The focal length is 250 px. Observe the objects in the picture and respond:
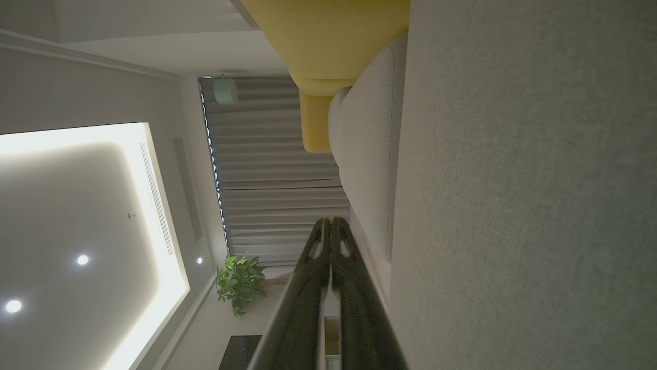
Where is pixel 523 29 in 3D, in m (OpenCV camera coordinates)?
(0.108, -0.098, 0.135)

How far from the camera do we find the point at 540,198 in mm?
129

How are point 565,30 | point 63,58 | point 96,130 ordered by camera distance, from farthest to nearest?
point 96,130 → point 63,58 → point 565,30

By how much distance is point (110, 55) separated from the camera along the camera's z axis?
1.93 m

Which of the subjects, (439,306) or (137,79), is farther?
(137,79)

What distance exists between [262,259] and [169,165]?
6.609 feet

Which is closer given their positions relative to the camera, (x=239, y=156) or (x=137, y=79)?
(x=137, y=79)

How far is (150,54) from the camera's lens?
2.00 meters

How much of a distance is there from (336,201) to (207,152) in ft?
6.70

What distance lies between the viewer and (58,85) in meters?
1.73

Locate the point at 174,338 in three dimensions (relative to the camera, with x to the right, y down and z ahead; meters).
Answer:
(-1.825, 1.564, 2.943)

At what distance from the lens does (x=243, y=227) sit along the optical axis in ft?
13.44

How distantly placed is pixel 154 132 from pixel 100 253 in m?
1.41

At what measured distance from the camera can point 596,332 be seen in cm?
10.2

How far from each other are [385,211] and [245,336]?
2.94m

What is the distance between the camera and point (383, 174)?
60.3 centimetres

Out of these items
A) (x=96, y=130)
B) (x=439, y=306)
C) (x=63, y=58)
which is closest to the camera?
(x=439, y=306)

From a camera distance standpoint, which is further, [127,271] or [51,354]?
[127,271]

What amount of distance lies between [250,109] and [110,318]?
2.87 m

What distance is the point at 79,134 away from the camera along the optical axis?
201.6 centimetres

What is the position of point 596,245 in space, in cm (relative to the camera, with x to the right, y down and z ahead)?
(11.4, 1.7, 10.3)

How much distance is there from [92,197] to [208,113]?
187.0 centimetres

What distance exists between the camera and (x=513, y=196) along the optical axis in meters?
0.15
